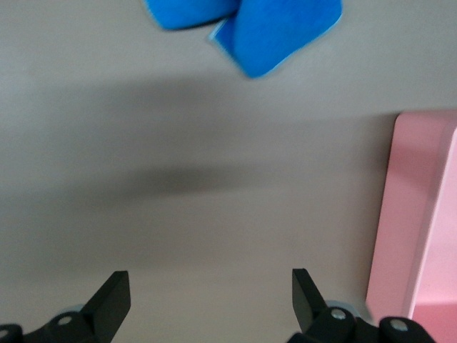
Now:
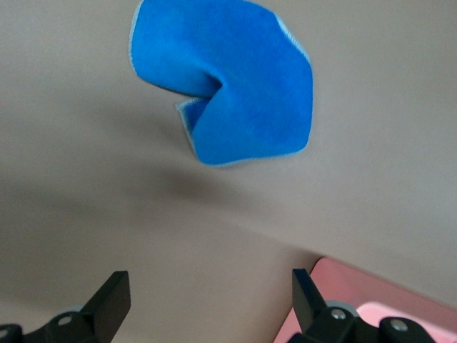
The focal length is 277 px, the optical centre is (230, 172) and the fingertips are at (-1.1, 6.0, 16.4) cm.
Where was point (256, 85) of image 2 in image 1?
out of view
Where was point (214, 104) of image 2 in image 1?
[244, 10]
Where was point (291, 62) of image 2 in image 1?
out of view
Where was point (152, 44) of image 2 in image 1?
out of view
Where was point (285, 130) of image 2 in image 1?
[318, 4]
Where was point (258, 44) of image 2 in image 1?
out of view
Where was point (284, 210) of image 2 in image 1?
[344, 86]
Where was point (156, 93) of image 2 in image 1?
[186, 36]
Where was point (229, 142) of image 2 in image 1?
[271, 42]
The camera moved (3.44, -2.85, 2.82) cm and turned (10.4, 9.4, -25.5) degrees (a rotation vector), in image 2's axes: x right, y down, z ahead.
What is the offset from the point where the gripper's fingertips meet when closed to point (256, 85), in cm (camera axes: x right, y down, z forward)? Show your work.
In image 1: out of view, so can't triangulate
Depth by eye ~ 25.1 cm
Right of the camera = (x - centre x) * depth / focal length = (256 - 230) * 25.1 / 277 = 2.4 cm
Down from the camera = (y - centre y) * depth / focal length = (85 - 172) * 25.1 / 277 = -7.9 cm
From the fingertips = (right, down, depth) - fingertips = (2.4, -7.9, 25.1) - (-1.1, 6.0, 16.4) = (3.5, -13.9, 8.7) cm
Between the fingers? no
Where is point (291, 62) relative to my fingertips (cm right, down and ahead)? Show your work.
In image 1: out of view, so can't triangulate
Depth by eye ~ 26.3 cm
Right of the camera = (x - centre x) * depth / focal length = (291 - 230) * 26.3 / 277 = 5.8 cm
Down from the camera = (y - centre y) * depth / focal length = (62 - 172) * 26.3 / 277 = -10.4 cm
From the fingertips = (right, down, depth) - fingertips = (5.8, -10.4, 26.3) - (-1.1, 6.0, 16.4) = (6.9, -16.4, 9.9) cm
Between the fingers? no
